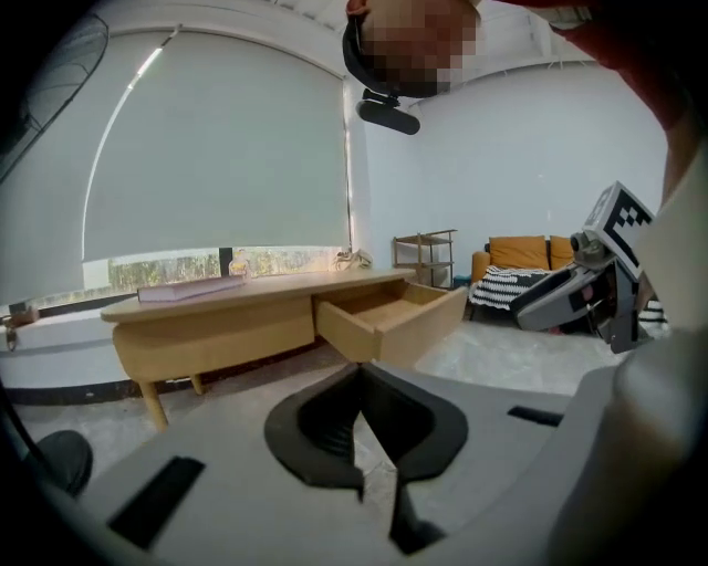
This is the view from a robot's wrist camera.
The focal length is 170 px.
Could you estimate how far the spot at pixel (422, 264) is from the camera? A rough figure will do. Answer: The camera is 1.24 m from the spot at pixel (422, 264).
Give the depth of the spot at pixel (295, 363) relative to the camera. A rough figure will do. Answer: 0.78 m.
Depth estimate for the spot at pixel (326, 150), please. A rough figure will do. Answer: Roughly 1.14 m.
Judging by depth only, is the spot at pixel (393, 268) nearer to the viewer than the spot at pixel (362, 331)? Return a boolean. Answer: false
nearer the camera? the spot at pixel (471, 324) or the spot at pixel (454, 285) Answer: The spot at pixel (471, 324) is nearer.
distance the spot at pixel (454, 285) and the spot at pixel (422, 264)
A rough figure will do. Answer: The distance is about 0.66 m.
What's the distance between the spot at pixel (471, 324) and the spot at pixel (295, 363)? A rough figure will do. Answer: 1.24 m or so.
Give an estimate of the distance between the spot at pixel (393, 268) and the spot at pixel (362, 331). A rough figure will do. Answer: approx 1.23 m
